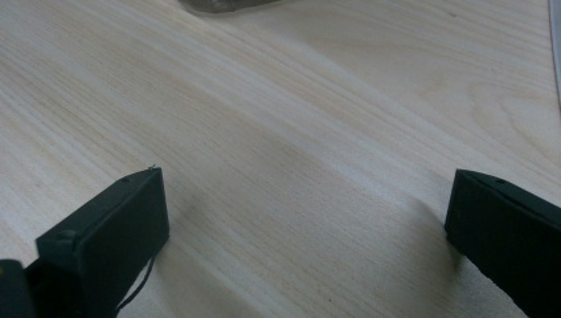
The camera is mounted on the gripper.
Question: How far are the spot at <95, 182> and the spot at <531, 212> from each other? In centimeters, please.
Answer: 12.9 cm.

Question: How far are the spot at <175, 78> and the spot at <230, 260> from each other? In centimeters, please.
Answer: 8.2 cm.

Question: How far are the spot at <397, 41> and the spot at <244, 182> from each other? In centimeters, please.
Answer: 10.0 cm.

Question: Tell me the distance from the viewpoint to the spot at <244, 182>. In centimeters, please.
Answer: 10.5 cm.

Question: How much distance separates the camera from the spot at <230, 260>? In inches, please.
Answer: 3.7 in.

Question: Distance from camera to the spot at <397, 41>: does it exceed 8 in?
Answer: Nope.

